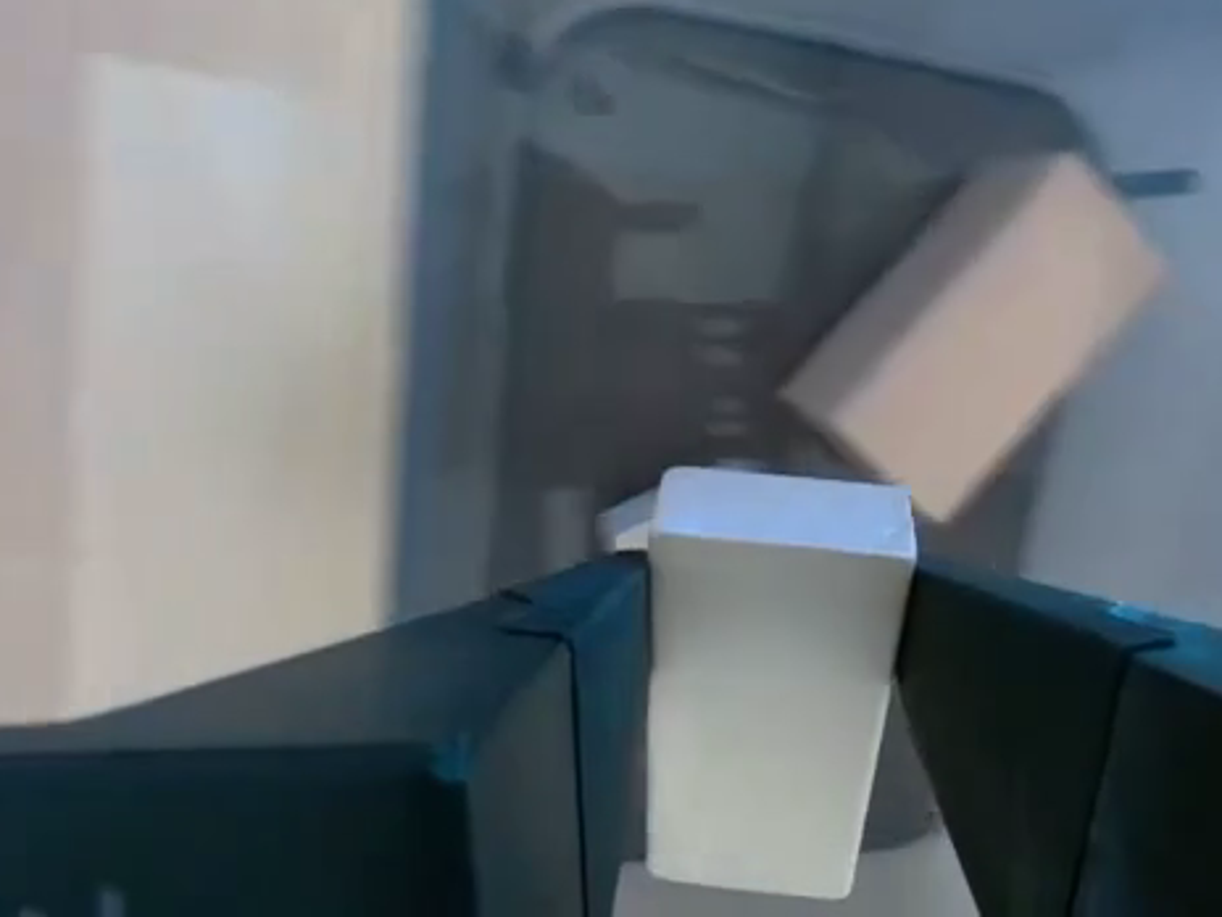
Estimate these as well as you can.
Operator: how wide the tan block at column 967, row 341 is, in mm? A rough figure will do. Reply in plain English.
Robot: Close to 39 millimetres.
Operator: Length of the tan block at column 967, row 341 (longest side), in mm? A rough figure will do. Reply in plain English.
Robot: Probably 64 millimetres.
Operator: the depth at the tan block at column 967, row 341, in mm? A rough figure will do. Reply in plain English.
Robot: 146 millimetres or so.
